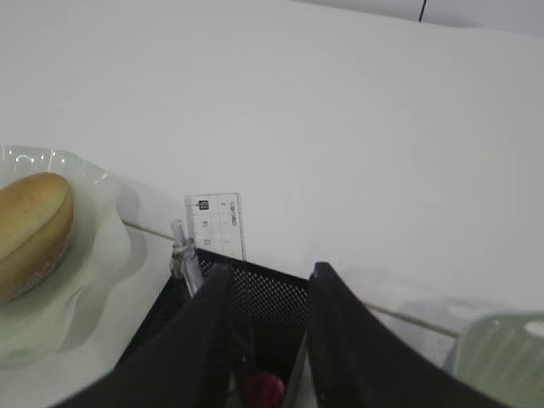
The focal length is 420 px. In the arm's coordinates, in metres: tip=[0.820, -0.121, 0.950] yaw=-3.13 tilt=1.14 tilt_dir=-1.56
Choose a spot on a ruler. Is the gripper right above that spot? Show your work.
Ruler: at (214, 214)
Where the gripper would land: below the picture
Offset right in the picture: about -0.025 m
Offset up in the picture: about 0.067 m
Picture right, in the arm's axes = (cos(yaw), sin(yaw)) = (cos(-3.13), sin(-3.13)) = (-1.000, -0.012)
Picture up, in the arm's axes = (-sin(yaw), cos(yaw)) = (0.012, -1.000)
Move = offset right * picture right + offset up * picture up = -0.025 * (-1.000, -0.012) + 0.067 * (0.012, -1.000) = (0.026, -0.067) m
Goal = tip + move = (0.820, -0.121) + (0.026, -0.067) = (0.846, -0.188) m
Length of the move = sqrt(0.026^2 + (-0.067)^2) = 0.072 m
Lined up (within 0.02 m)? 0.072 >= 0.02, so no
